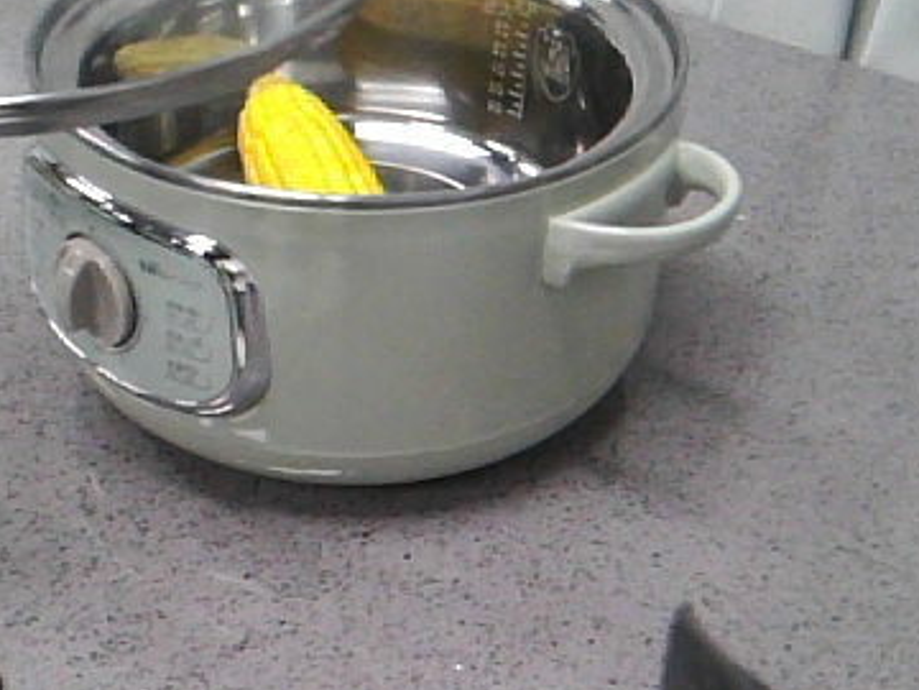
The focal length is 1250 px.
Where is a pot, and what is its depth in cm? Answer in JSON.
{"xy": [409, 336], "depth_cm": 40.3}
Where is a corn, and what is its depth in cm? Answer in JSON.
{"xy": [297, 146], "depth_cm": 48.4}
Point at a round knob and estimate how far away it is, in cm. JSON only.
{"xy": [93, 287], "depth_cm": 41.8}
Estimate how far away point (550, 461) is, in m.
0.485
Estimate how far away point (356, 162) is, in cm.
47.9
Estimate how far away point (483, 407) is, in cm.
43.0
